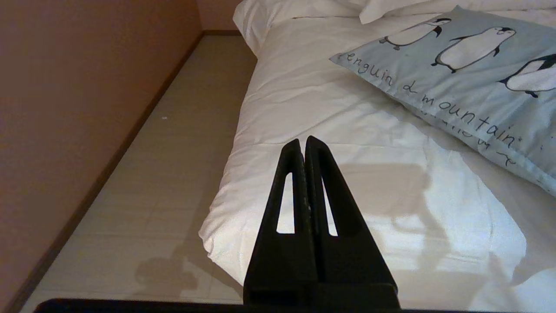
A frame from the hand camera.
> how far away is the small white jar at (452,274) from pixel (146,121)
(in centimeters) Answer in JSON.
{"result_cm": null}
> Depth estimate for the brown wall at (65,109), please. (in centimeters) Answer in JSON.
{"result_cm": 102.5}
